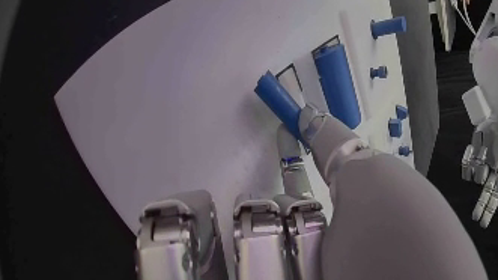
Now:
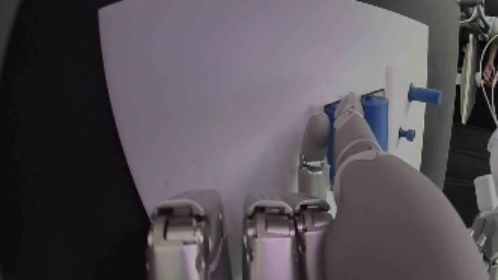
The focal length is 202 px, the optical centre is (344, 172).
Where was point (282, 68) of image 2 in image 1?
[230, 51]
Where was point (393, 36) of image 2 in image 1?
out of view
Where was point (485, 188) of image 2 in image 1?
[474, 101]
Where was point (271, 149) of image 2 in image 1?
[238, 129]
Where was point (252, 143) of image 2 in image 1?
[218, 130]
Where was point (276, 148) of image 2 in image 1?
[242, 126]
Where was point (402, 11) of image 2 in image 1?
out of view
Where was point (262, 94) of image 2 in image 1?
[216, 82]
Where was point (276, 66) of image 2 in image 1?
[223, 52]
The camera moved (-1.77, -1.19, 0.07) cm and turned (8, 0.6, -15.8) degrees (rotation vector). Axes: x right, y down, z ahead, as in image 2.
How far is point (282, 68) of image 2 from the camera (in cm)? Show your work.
Match in image 1: (230, 51)
Lens distortion: too large to triangulate
Depth by eye ~ 11.4 cm
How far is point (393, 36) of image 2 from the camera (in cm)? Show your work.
Match in image 1: out of view, so can't triangulate
Depth by eye ~ 20.9 cm
